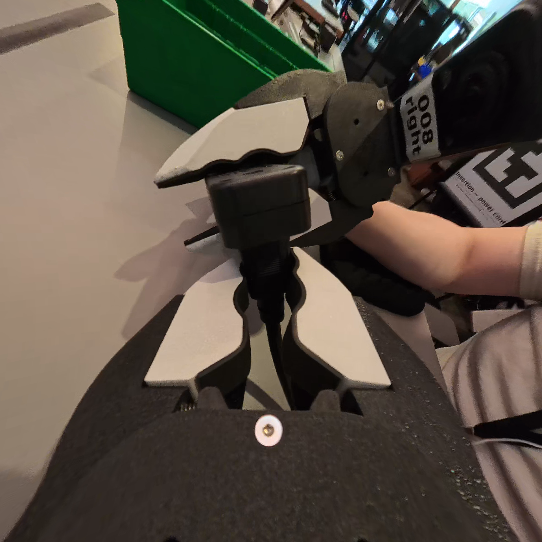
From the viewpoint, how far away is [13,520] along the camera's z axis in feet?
0.349

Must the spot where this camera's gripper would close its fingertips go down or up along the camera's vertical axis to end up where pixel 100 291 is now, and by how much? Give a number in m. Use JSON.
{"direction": "down", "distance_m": 0.024}

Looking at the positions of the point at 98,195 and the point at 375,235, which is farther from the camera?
the point at 375,235

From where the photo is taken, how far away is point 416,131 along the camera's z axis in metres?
0.135

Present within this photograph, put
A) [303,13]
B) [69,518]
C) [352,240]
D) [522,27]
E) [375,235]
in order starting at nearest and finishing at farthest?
[69,518], [522,27], [375,235], [352,240], [303,13]

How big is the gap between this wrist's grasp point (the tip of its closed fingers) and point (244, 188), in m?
0.067

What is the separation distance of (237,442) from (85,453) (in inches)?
1.29

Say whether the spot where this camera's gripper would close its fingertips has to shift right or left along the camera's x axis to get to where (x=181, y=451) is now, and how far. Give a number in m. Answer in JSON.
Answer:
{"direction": "left", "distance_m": 0.017}

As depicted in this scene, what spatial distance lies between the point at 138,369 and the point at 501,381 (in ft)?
1.267

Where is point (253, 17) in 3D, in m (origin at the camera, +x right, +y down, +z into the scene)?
(-0.028, -0.395, 0.355)

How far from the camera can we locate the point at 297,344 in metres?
0.073

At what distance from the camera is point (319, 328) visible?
0.079 meters

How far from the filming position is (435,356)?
1.028ft

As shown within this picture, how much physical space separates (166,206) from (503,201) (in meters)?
0.795

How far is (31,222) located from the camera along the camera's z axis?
0.168 m

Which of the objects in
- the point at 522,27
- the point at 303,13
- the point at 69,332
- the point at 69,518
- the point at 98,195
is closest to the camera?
the point at 69,518

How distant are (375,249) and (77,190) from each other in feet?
1.077

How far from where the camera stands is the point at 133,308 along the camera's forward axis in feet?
0.563

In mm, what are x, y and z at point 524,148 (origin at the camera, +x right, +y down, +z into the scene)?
(605, -291, 541)

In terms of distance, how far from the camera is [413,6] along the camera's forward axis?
1.197m

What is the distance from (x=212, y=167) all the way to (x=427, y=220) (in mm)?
295

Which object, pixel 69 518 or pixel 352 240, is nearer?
pixel 69 518

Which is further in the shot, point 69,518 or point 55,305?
point 55,305

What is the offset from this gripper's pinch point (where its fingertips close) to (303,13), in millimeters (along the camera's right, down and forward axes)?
(170, -1352, 1057)

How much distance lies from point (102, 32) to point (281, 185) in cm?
44.9

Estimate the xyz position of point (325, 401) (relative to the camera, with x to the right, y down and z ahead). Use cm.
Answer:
(1.4, 3.3, 5.8)

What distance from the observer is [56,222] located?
17.5 centimetres
